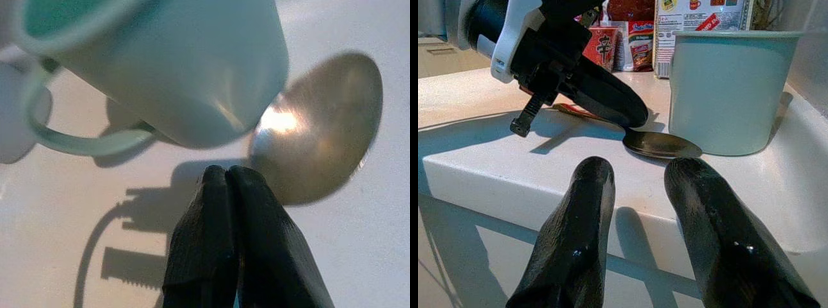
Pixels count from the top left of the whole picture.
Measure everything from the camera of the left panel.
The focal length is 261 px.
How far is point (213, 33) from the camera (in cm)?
7.7
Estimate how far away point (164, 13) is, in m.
0.065
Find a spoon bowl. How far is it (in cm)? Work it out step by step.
Position in the image: (320, 128)
Edge pixels: (288, 91), (359, 165)
Size in pixels = √((359 − 288)² + (165 − 91)²) = 103 px
Physical size ≈ 4.4 cm
Distance = focal length × physical size / size in pixels = 261 × 4.4 / 103 = 11.1 cm
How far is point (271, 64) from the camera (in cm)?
10.7
